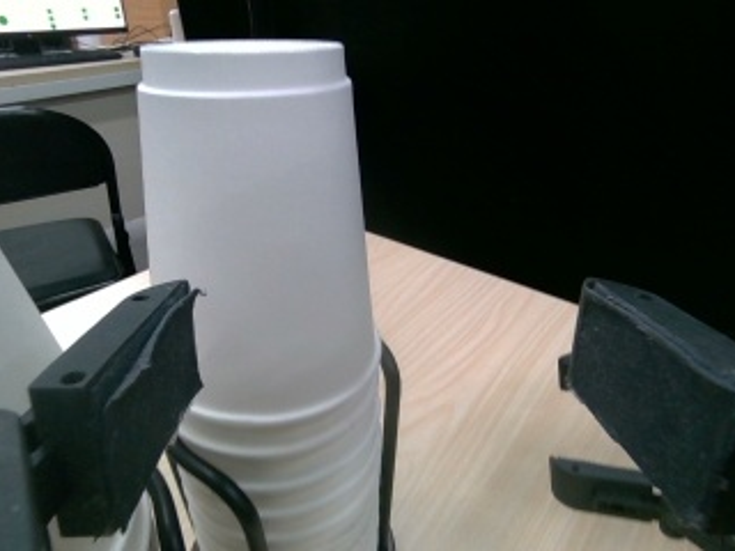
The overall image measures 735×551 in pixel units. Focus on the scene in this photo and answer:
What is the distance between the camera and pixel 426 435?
13.63 inches

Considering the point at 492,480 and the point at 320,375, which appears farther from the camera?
the point at 492,480

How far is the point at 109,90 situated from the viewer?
1.436 m

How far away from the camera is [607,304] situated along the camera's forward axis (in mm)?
91

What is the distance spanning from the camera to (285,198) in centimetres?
13.7

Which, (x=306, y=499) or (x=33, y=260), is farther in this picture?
(x=33, y=260)

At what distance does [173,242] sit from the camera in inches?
5.68

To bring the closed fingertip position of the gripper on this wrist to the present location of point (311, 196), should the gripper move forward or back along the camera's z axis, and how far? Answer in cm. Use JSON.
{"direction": "forward", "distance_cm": 2.7}

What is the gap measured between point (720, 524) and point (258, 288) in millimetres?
115

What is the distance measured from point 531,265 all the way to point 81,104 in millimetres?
1308

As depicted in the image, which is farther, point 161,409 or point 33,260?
point 33,260

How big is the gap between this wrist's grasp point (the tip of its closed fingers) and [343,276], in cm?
4.9

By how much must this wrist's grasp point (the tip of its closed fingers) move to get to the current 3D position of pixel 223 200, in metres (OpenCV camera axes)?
(-0.042, -0.028, 0.020)

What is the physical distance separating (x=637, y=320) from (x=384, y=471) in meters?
0.181

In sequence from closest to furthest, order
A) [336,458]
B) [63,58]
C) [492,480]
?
[336,458] < [492,480] < [63,58]

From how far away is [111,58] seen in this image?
150.2cm

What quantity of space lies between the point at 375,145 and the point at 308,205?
1.195 metres

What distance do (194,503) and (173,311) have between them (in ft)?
0.428

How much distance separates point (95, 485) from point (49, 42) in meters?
1.983

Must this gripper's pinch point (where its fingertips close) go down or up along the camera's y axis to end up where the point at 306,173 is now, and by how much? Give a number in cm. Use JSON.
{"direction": "up", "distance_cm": 3.6}

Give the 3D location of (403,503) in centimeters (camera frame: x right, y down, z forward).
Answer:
(2.1, 13.7, 30.0)

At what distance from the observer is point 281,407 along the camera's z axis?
6.46 inches

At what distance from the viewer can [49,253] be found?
1.054m

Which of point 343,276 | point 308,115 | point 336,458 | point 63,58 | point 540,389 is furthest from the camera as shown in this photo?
point 63,58

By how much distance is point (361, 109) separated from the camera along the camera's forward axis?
1.280 metres

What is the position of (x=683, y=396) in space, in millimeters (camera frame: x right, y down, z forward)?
(45, 17, 74)

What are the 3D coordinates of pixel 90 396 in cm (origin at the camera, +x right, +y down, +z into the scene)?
(-3.6, 1.6, 6.2)
